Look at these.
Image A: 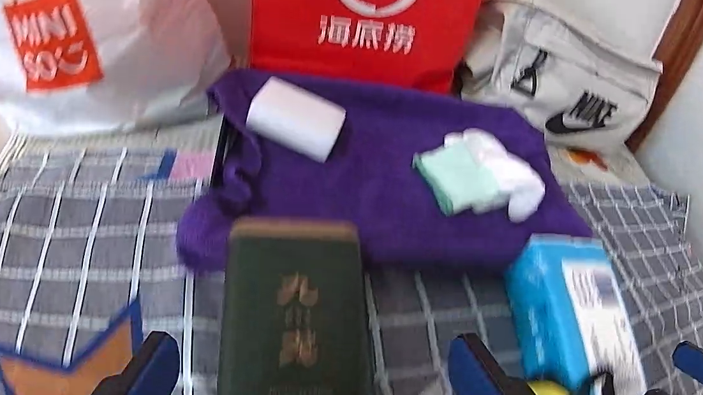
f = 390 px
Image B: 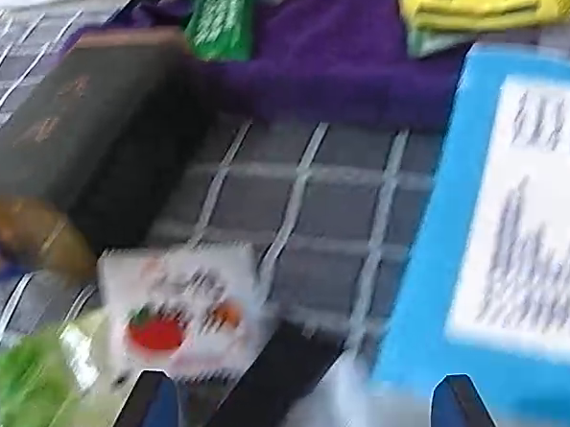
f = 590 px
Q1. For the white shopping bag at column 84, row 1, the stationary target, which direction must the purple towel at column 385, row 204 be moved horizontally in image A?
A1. left

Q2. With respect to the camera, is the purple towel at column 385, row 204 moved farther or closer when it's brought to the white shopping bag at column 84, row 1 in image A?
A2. closer

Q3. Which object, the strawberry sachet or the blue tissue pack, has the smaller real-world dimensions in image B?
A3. strawberry sachet

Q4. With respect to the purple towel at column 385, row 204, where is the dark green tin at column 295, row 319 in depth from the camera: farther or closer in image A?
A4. closer

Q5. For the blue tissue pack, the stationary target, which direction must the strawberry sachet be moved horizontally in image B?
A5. right

